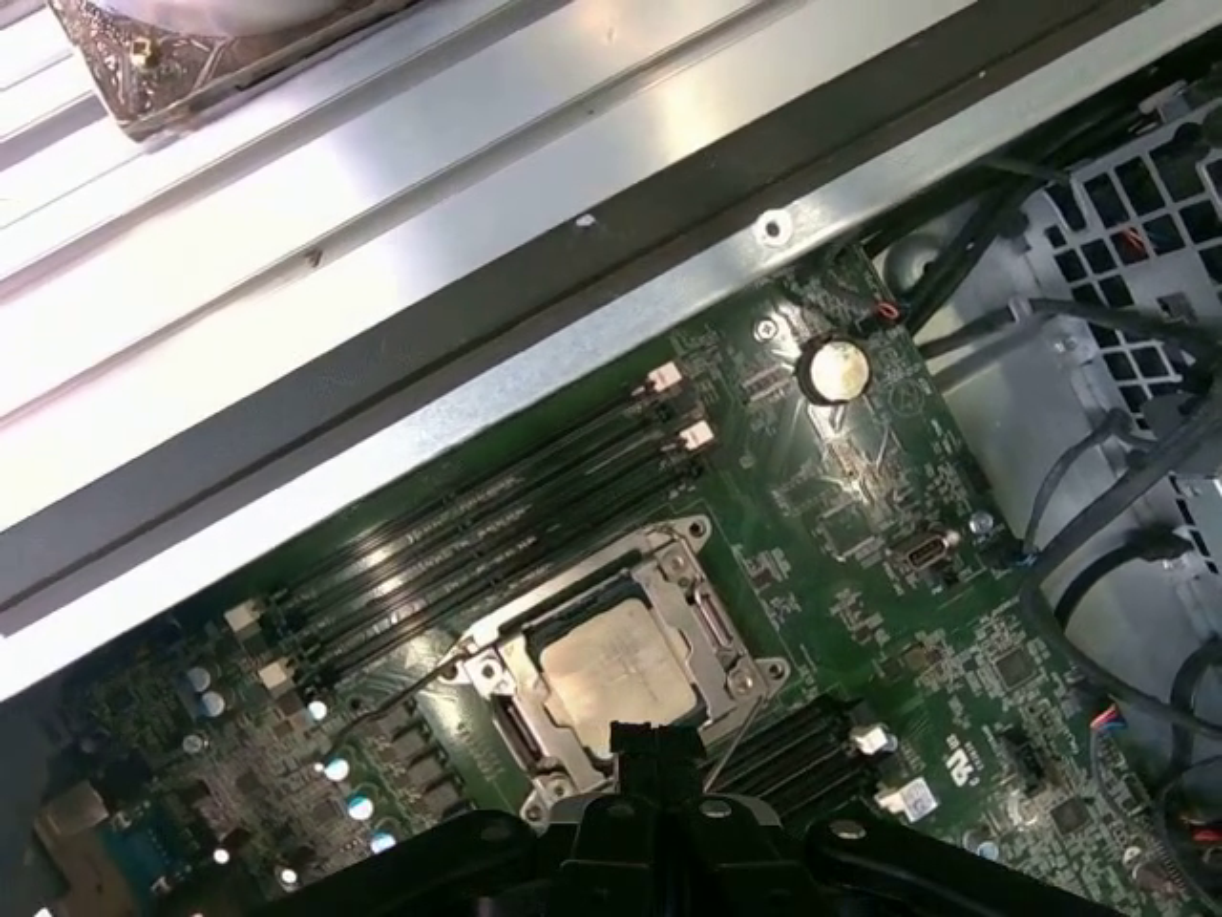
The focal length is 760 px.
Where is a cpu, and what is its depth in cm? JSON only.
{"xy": [611, 673], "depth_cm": 24.7}
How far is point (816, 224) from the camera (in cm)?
10.4
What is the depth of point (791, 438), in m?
0.258
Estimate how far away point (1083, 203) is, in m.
0.245
